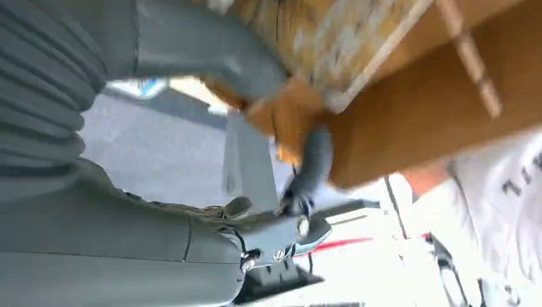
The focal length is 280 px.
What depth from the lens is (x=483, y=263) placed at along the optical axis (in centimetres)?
60.2

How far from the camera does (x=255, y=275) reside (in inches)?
44.61

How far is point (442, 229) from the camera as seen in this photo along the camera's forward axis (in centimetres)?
66.0

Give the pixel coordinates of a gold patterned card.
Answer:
[333,45]

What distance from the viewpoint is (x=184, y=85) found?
268mm

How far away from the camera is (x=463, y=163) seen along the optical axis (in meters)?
0.662

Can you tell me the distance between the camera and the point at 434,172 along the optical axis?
2.198 ft

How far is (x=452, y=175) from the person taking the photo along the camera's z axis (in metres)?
0.676
